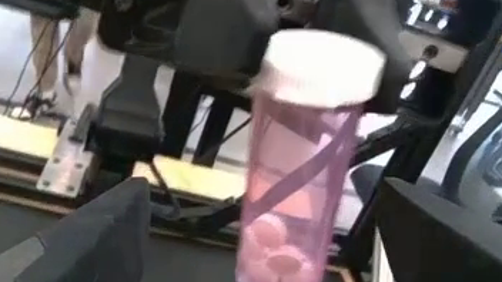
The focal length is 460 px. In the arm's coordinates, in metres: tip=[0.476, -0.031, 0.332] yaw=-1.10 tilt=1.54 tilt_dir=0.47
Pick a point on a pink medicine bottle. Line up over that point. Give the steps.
Pink medicine bottle: at (295, 204)
Where the gripper would land: (259, 203)
Gap right in the picture: about 0.005 m
Gap up in the picture: about -0.007 m
Picture right, in the arm's axes = (cos(yaw), sin(yaw)) = (cos(-1.10), sin(-1.10)) = (0.454, -0.891)
Picture up, in the arm's axes = (-sin(yaw), cos(yaw)) = (0.891, 0.454)
Move = gap right * picture right + gap up * picture up = 0.005 * (0.454, -0.891) + (-0.007) * (0.891, 0.454) = (-0.004, -0.008) m
New position = tip + move = (0.476, -0.031) + (-0.004, -0.008) = (0.472, -0.039) m
Distance to move = sqrt((-0.004)^2 + (-0.008)^2) = 0.009 m
Lined up before the move (within 0.02 m)? 0.009 < 0.02, so yes
